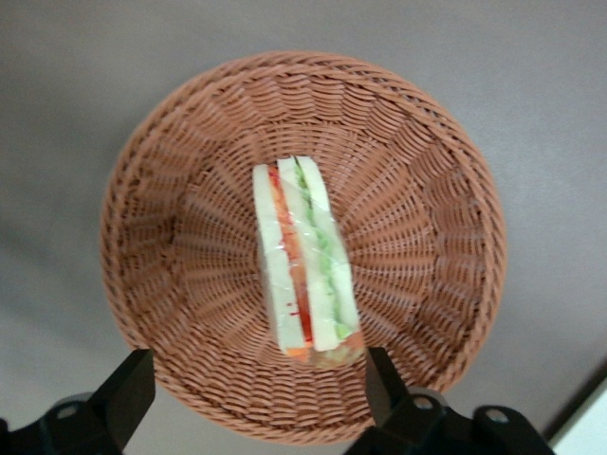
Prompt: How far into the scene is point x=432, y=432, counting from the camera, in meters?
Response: approx. 0.09 m

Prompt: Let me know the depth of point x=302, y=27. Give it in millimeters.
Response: approx. 273 mm

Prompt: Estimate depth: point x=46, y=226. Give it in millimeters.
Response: approx. 327 mm

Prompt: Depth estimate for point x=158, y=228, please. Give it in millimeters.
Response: approx. 298 mm

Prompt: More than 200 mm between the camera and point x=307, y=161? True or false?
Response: true

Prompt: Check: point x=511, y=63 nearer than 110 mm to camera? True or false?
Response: false

